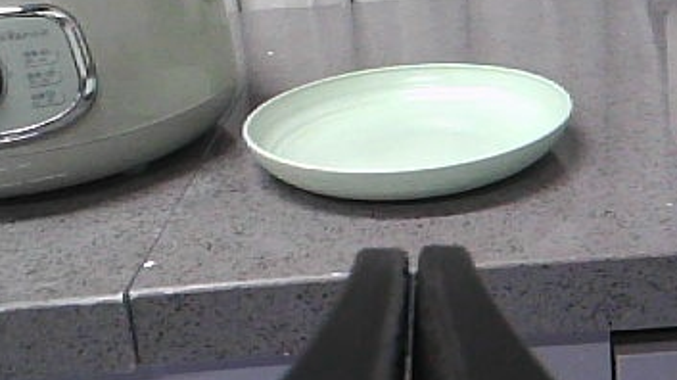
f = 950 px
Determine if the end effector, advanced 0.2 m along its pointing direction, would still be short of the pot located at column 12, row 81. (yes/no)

Yes.

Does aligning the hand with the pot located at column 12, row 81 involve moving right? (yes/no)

No.

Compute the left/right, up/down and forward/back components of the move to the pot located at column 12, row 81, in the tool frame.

Left 0.209 m, then down 0.111 m, then forward 0.371 m.

